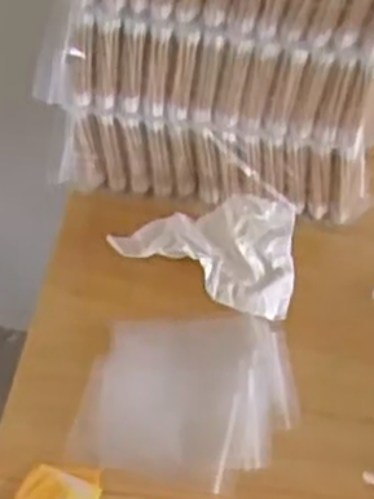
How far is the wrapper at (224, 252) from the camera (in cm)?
67.5
